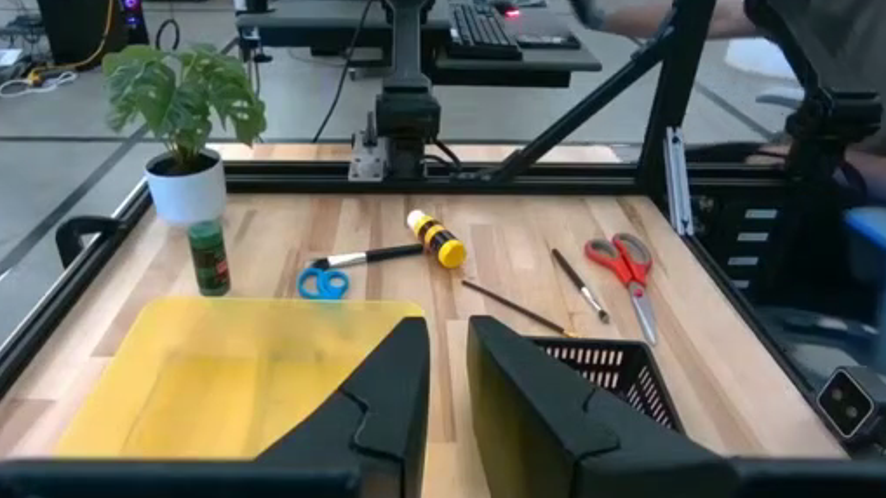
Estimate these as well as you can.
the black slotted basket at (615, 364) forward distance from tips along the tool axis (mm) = 333
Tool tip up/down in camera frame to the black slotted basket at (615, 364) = down
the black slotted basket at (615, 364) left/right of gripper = right
